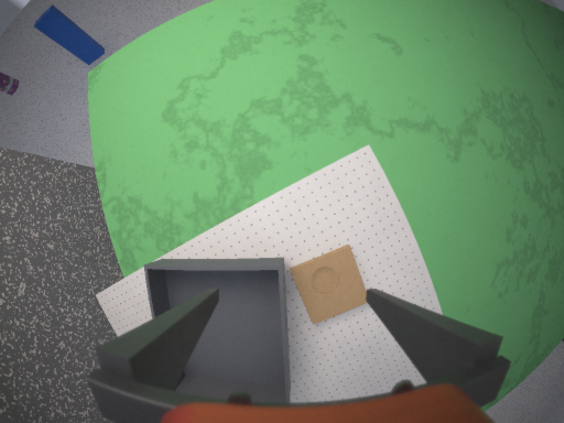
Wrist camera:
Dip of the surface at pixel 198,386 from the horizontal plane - 90°
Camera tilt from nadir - 3°
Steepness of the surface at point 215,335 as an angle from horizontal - 0°
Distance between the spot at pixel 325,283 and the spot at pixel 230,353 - 13.3 centimeters
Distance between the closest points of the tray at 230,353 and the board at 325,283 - 0.5 centimeters
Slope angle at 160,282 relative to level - 89°
